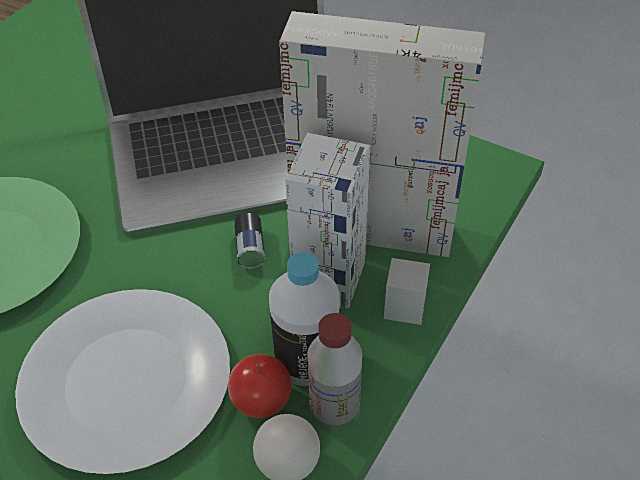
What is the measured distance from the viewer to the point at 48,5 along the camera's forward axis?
1.331m

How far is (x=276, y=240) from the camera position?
0.985 m

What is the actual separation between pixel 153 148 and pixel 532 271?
1231 millimetres

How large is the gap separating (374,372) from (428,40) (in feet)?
1.148

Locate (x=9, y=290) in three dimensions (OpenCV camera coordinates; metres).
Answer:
(-0.361, 0.059, 0.928)

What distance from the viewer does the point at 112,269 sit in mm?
958

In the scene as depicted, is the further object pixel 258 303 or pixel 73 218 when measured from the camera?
pixel 73 218

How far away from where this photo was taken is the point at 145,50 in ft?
3.501

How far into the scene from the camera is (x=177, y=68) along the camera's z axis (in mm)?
1093

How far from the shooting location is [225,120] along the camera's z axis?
3.659 ft

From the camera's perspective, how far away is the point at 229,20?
3.514 ft

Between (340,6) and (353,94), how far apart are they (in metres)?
2.115

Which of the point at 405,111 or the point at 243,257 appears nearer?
the point at 405,111

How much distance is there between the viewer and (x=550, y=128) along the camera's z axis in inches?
93.53

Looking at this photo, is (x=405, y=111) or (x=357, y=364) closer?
(x=357, y=364)

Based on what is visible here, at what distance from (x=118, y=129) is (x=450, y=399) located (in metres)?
1.024

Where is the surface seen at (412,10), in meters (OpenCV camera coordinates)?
(0.323, -0.801, 2.789)
